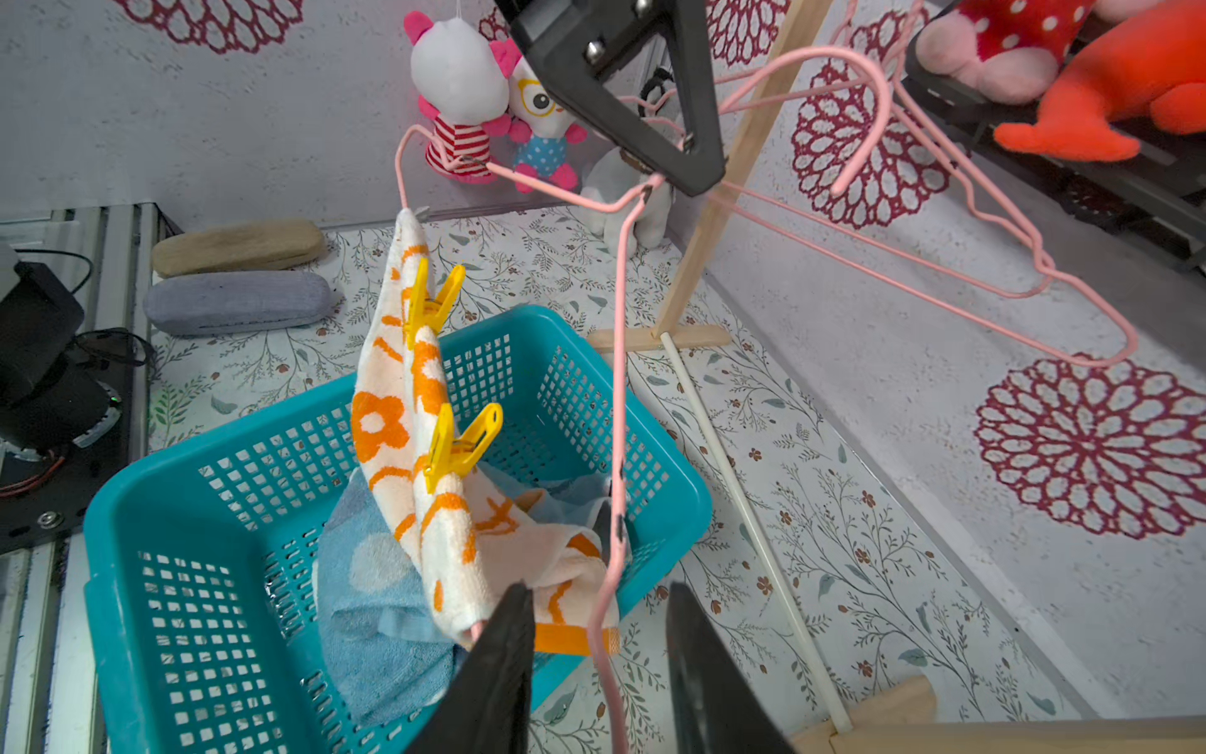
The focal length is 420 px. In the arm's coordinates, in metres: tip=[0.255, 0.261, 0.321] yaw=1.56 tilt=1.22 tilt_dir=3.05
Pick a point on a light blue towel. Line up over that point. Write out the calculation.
Light blue towel: at (387, 653)
Going straight down, the gripper lands at: (512, 731)
Gap right in the picture ≈ -0.095 m
Gap up in the picture ≈ 0.036 m
Picture right, in the arm's axes = (cos(yaw), sin(yaw)) = (cos(1.56), sin(1.56)) = (0.011, 1.000)
Picture up, in the arm's axes = (-sin(yaw), cos(yaw)) = (-1.000, 0.011)
Move = gap right * picture right + gap up * picture up = -0.095 * (0.011, 1.000) + 0.036 * (-1.000, 0.011) = (-0.037, -0.095) m
New position = tip + move = (0.255, 0.261) + (-0.037, -0.095) = (0.218, 0.166) m
Distance to move = sqrt((-0.037)^2 + (-0.095)^2) = 0.102 m
Lined up to begin with (within 0.02 m)? 0.102 >= 0.02, so no
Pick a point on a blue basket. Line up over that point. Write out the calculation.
Blue basket: at (203, 527)
Going straight down, the gripper lands at: (512, 731)
Gap right in the picture ≈ -0.244 m
Gap up in the picture ≈ 0.100 m
Picture right, in the arm's axes = (cos(yaw), sin(yaw)) = (cos(1.56), sin(1.56)) = (0.011, 1.000)
Picture up, in the arm's axes = (-sin(yaw), cos(yaw)) = (-1.000, 0.011)
Move = gap right * picture right + gap up * picture up = -0.244 * (0.011, 1.000) + 0.100 * (-1.000, 0.011) = (-0.103, -0.243) m
New position = tip + move = (0.255, 0.261) + (-0.103, -0.243) = (0.152, 0.018) m
Distance to move = sqrt((-0.103)^2 + (-0.243)^2) = 0.264 m
Lined up to begin with (within 0.02 m)? 0.264 >= 0.02, so no
